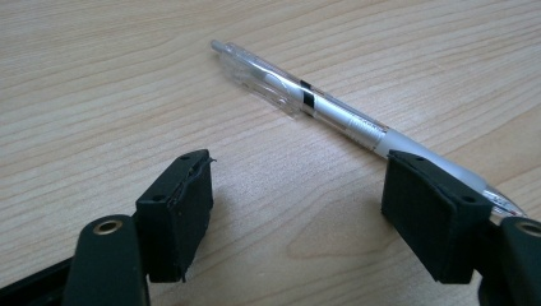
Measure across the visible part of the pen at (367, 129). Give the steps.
Actual size: about 1.2 cm
Opposite edges: (360, 143), (373, 118)
Apparent size = sqrt((373 - 360)^2 + (143 - 118)^2) = 28 px
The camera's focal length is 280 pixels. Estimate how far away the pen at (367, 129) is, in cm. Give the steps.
Distance from the camera = focal length * actual size / apparent size = 280 * 1.2 / 28 = 12.0 cm
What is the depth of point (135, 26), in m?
0.16
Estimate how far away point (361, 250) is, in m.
0.10
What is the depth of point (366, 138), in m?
0.11
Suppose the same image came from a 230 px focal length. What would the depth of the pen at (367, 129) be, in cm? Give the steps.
Distance from the camera = focal length * actual size / apparent size = 230 * 1.2 / 28 = 9.9 cm
